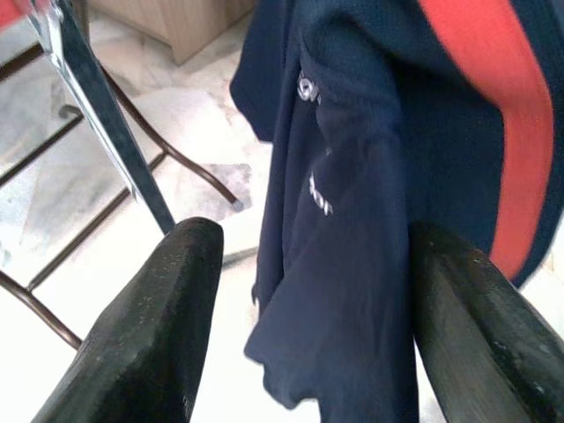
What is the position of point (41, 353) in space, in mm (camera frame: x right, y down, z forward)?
(-500, 292, 722)

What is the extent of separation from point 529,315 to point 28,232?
1.02 metres

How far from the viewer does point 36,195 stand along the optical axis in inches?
34.72

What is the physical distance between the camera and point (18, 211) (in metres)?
0.86

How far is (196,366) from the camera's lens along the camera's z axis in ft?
0.23

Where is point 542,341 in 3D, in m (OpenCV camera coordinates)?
(0.041, 0.021, 0.056)

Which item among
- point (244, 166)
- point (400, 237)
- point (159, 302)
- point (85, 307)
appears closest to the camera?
point (159, 302)

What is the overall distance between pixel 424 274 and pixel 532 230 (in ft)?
0.16

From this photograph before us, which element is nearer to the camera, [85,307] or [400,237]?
[400,237]

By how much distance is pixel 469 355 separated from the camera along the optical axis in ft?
0.20

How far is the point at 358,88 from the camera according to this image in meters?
0.09

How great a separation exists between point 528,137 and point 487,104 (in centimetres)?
1.2

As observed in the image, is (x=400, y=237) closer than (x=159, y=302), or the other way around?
(x=159, y=302)

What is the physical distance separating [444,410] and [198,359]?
0.164 feet

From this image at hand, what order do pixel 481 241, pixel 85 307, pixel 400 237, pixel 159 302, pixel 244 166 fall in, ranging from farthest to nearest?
pixel 244 166, pixel 85 307, pixel 481 241, pixel 400 237, pixel 159 302

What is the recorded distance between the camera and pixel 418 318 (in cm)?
8.0

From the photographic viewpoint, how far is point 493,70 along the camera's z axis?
0.08 meters

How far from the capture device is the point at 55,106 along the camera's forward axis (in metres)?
1.00

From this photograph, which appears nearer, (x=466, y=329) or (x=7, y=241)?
(x=466, y=329)

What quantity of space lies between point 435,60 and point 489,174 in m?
0.04

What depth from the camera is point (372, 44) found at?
8.8 centimetres

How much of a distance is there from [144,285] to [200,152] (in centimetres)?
93.6

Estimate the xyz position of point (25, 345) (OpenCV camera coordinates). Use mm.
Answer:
(-537, 275, 726)
